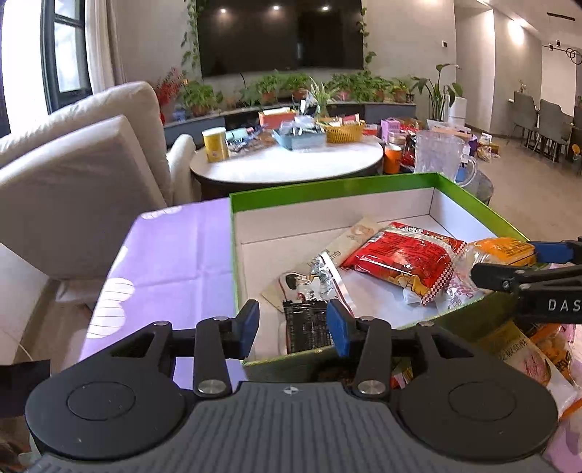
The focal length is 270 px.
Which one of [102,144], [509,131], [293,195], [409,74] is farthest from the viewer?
[509,131]

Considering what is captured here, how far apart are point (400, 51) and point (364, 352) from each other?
3225 mm

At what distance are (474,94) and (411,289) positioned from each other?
14.746ft

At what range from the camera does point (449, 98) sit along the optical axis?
2.254m

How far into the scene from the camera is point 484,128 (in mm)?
3145

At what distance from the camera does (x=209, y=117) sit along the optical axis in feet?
6.782

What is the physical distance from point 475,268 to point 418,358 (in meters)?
0.124

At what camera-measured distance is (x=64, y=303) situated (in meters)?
0.709

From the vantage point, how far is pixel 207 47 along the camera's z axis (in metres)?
1.836

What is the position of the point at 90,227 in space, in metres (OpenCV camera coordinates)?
(-0.501, -0.043, 0.548)

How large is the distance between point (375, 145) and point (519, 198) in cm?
156.7

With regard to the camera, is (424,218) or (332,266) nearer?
(332,266)

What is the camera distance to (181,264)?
301 millimetres

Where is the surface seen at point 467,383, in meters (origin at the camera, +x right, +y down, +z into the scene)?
(0.046, 0.036, 0.053)

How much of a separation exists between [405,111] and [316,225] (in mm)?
2811

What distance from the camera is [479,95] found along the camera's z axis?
296.0 cm

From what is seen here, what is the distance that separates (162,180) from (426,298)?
0.665 metres

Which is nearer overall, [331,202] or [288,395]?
[288,395]

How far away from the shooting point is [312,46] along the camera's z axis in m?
2.043

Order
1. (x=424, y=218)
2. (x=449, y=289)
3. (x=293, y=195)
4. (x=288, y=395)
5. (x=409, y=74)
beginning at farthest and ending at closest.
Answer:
(x=409, y=74) → (x=424, y=218) → (x=293, y=195) → (x=449, y=289) → (x=288, y=395)

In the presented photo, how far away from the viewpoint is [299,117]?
3.506 feet

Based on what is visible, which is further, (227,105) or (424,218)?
(227,105)

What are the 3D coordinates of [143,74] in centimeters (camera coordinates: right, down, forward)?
(-129.6, -150.7, 180.4)
